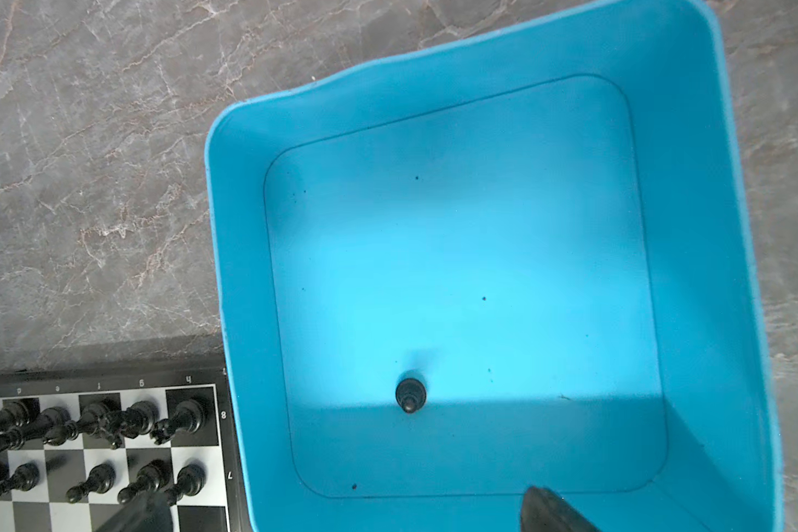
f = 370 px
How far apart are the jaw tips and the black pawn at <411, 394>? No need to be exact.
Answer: 91 millimeters
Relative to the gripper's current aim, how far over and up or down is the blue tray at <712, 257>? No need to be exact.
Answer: right 128 millimeters, up 43 millimeters
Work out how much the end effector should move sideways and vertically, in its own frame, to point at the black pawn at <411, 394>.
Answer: right 34 millimeters, down 32 millimeters
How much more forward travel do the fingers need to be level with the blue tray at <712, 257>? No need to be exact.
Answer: 56 millimeters
